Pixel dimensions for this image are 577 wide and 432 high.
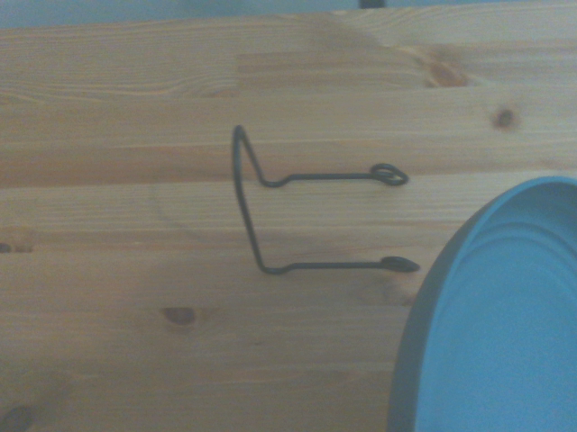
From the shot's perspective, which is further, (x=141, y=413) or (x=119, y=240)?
(x=119, y=240)

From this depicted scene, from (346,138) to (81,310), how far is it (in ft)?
0.82

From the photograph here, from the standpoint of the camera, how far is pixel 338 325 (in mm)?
401

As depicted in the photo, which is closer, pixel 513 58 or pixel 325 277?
pixel 325 277

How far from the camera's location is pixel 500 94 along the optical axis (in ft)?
1.50

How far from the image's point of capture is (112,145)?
0.47 metres

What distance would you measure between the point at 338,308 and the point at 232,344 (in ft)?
0.27

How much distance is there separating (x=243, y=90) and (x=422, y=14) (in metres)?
0.17

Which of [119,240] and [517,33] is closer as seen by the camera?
[119,240]

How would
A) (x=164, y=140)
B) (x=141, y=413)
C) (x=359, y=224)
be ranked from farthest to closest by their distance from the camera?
1. (x=164, y=140)
2. (x=359, y=224)
3. (x=141, y=413)

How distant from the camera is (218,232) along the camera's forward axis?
0.43m

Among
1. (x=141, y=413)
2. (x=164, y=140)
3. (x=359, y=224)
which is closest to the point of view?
(x=141, y=413)

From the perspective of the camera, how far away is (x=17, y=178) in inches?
18.22

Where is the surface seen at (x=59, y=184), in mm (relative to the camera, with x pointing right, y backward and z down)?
(-189, -459, -32)

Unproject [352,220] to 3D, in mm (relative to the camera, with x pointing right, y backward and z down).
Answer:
(52, -429, -1)

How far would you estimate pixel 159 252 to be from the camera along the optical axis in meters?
0.43

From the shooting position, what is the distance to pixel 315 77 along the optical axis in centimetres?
47.7

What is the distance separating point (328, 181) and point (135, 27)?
0.778ft

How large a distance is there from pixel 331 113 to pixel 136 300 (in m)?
0.22

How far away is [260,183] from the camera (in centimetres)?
44.6

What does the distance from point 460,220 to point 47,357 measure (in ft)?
1.08

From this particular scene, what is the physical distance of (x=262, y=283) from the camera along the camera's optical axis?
417 mm

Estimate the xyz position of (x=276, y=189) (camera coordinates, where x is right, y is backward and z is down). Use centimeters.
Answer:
(-0.8, -44.3, -2.7)
